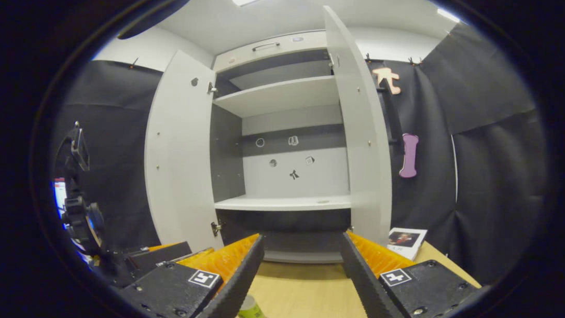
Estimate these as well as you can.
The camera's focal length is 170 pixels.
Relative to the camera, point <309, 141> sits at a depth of 744 millimeters.
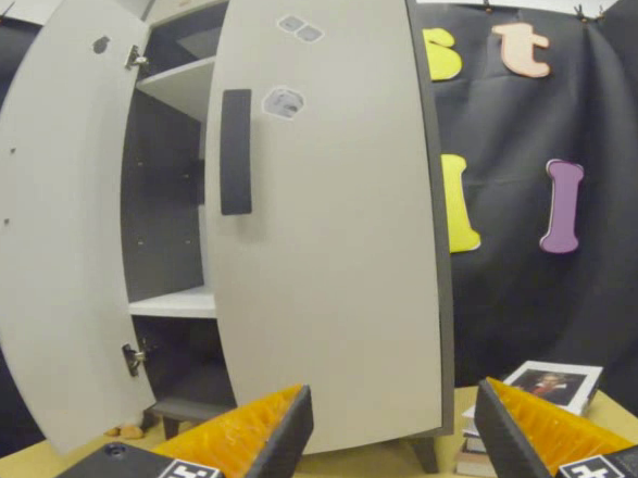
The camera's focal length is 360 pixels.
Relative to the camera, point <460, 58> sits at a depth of 851 millimeters.
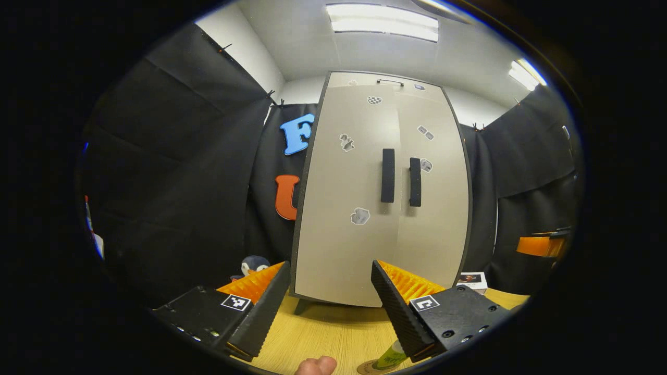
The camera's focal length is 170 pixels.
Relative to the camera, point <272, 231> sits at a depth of 943 millimeters.
